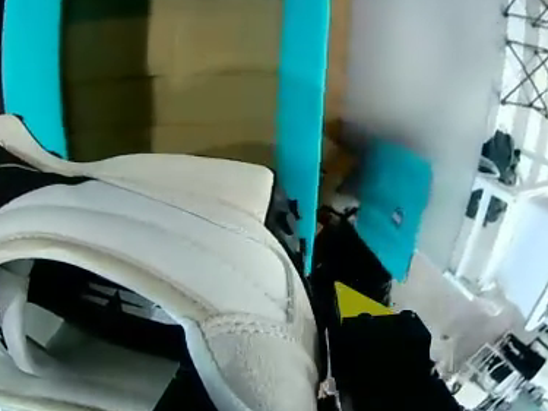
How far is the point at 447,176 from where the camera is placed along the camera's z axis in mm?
673

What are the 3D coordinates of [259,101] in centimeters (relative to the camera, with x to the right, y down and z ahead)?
(-2.0, -13.2, 37.8)

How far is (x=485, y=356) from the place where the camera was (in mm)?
3537

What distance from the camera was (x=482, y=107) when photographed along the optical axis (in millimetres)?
509

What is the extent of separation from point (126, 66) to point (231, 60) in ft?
0.439

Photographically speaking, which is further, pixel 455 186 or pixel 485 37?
pixel 455 186

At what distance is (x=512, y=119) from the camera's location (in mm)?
1507

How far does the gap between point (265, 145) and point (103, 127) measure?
0.221 metres

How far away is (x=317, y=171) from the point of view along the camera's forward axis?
0.288 meters

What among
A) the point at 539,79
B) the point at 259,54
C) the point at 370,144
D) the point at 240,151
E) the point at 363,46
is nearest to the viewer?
the point at 259,54

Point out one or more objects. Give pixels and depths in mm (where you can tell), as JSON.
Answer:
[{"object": "shoebox", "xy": [310, 60], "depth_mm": 263}, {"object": "shoe", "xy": [158, 236]}]

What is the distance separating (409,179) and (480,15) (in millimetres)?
521

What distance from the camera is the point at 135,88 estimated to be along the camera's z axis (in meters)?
0.333

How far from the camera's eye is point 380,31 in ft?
2.347

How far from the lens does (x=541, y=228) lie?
677 mm

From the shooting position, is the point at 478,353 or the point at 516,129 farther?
the point at 478,353

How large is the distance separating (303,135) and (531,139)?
7.591 feet

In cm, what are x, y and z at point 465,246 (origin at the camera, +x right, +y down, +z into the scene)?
(64.9, 15.8, 90.6)
